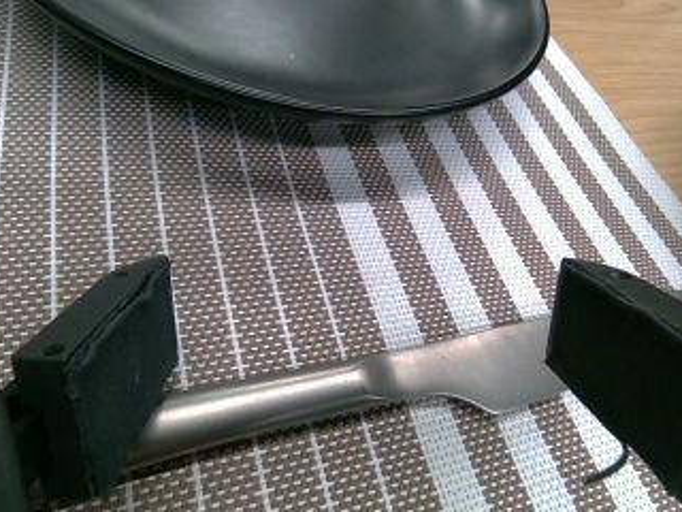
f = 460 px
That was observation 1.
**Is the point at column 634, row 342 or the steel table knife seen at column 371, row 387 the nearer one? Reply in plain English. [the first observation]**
Between the steel table knife seen at column 371, row 387 and the point at column 634, row 342, the nearer to the camera turns out to be the point at column 634, row 342.

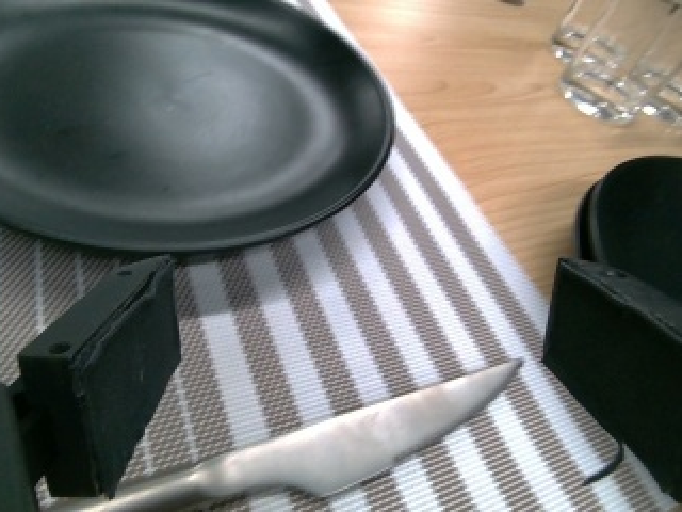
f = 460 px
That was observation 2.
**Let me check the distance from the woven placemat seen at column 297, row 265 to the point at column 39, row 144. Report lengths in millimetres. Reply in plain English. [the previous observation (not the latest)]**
The actual distance between the woven placemat seen at column 297, row 265 and the point at column 39, row 144 is close to 78 mm.

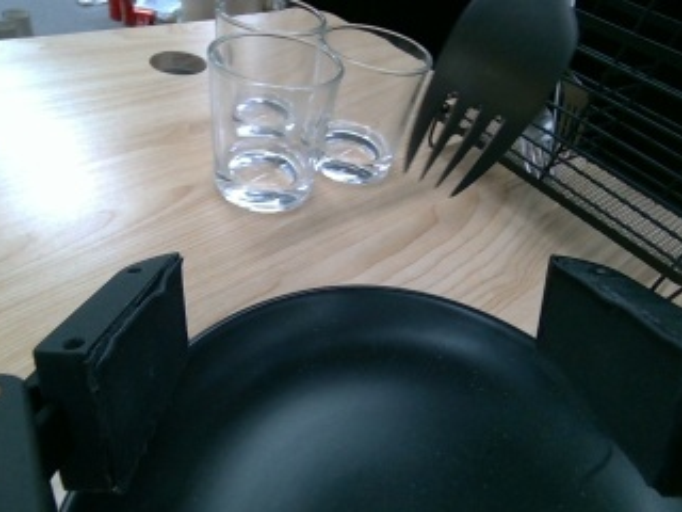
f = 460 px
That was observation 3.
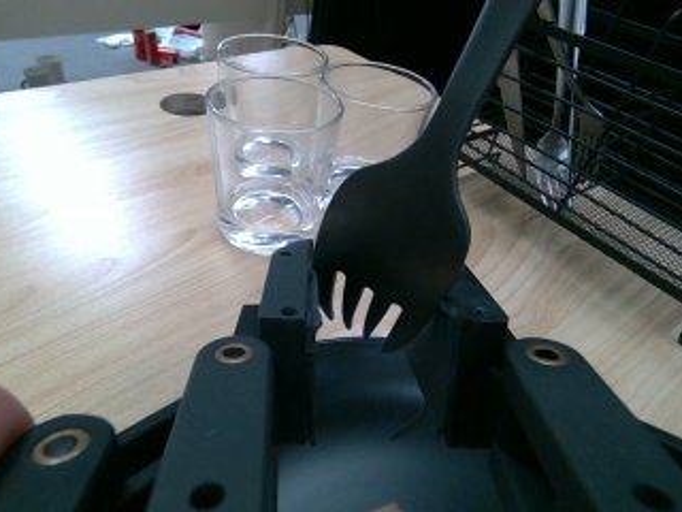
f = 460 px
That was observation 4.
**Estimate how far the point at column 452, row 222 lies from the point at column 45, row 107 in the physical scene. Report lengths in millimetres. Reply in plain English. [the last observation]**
Taking depth into account, the point at column 45, row 107 and the point at column 452, row 222 are 409 mm apart.

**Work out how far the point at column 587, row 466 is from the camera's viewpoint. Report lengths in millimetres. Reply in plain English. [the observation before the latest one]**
The scene depth at the point at column 587, row 466 is 183 mm.

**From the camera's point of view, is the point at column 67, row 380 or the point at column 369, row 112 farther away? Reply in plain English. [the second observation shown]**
Checking the point at column 369, row 112 against the point at column 67, row 380, the farther from the camera turns out to be the point at column 369, row 112.

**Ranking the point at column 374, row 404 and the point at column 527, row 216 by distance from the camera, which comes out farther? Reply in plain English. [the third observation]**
Of the point at column 374, row 404 and the point at column 527, row 216, the camera is farther from the point at column 527, row 216.

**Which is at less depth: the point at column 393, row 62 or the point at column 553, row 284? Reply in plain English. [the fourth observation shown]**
Between the point at column 393, row 62 and the point at column 553, row 284, the one that comes first in depth is the point at column 553, row 284.

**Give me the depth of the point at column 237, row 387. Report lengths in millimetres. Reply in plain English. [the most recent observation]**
The distance from the camera to the point at column 237, row 387 comes out to 63 mm.

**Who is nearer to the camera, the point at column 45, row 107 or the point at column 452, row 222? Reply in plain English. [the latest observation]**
Checking the point at column 45, row 107 against the point at column 452, row 222, the one with less depth is the point at column 452, row 222.

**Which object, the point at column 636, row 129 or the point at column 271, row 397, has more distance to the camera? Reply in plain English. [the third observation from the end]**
Given the point at column 636, row 129 and the point at column 271, row 397, the farther one from the lens is the point at column 636, row 129.

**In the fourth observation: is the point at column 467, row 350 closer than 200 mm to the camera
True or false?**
True

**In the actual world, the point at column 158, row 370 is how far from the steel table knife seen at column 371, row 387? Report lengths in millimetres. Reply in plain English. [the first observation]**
As the crow flies, the point at column 158, row 370 to the steel table knife seen at column 371, row 387 is 49 mm.

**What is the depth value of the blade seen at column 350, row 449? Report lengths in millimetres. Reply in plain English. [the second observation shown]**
The depth of the blade seen at column 350, row 449 is 147 mm.

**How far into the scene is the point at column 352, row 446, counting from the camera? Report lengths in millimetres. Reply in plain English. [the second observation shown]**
From where the picture was taken, the point at column 352, row 446 is about 148 mm away.

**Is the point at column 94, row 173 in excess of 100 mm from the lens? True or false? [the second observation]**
True

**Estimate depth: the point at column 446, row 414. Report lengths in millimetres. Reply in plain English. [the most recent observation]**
From the lens, the point at column 446, row 414 is about 84 mm away.

